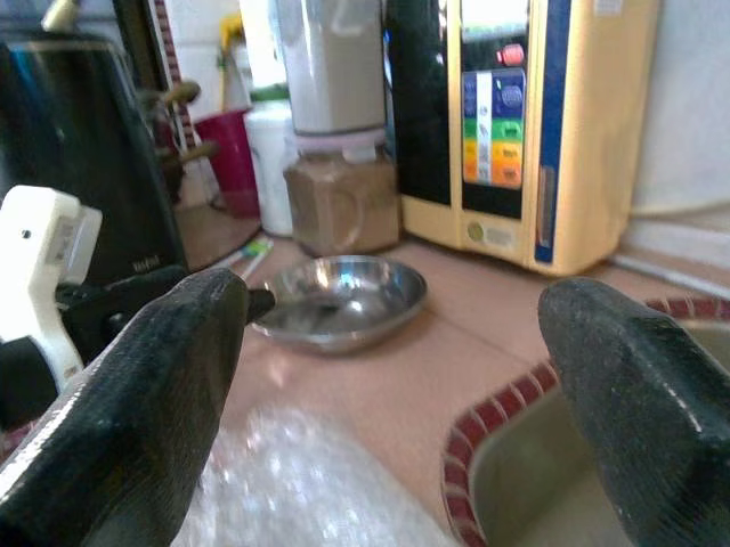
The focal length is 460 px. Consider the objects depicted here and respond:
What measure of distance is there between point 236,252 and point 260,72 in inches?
9.19

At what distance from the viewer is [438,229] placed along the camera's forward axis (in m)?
0.507

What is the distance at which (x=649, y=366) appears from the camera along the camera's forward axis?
6.5 cm

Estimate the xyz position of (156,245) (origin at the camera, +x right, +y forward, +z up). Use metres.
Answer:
(-0.205, 0.453, 0.021)

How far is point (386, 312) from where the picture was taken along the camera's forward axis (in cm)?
41.6

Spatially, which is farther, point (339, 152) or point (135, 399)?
point (339, 152)

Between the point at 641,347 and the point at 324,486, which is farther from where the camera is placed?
the point at 324,486

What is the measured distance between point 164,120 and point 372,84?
0.310 metres

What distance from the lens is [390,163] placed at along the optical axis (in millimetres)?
518

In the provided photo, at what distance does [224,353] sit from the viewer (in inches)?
3.33

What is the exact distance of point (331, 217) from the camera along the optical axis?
502mm

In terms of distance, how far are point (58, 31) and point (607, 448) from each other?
0.484 m

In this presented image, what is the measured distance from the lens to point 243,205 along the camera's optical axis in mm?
713

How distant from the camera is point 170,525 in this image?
66 millimetres

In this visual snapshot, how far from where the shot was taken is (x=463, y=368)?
33.2 cm

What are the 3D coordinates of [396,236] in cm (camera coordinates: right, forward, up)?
(4.0, 54.7, 3.6)

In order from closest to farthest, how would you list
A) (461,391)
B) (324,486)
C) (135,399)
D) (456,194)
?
(135,399), (324,486), (461,391), (456,194)

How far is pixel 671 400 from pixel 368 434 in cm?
24.0

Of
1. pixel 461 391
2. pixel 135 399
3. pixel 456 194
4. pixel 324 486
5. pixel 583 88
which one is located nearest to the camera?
pixel 135 399

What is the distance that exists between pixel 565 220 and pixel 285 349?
0.860 ft

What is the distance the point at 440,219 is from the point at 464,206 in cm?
3.9

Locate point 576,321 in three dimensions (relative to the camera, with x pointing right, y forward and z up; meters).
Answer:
(0.040, 0.084, -0.010)

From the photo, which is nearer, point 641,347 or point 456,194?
point 641,347
